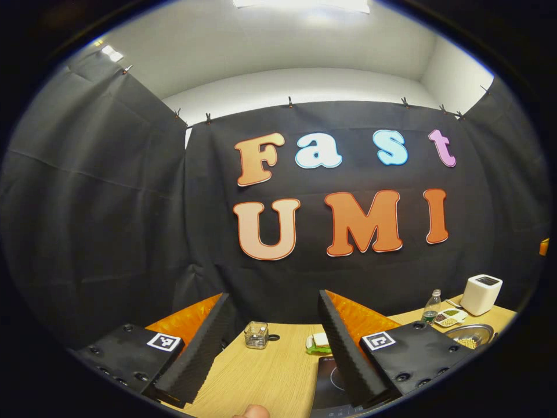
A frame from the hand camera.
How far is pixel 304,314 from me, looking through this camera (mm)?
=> 746 mm.
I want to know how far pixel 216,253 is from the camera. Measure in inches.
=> 36.1 in.
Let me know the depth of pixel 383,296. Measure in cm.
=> 67.1 cm.
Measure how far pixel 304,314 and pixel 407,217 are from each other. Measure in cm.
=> 70.1 cm.
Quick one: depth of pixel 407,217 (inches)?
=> 28.1 in.
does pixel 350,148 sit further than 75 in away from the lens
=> No.
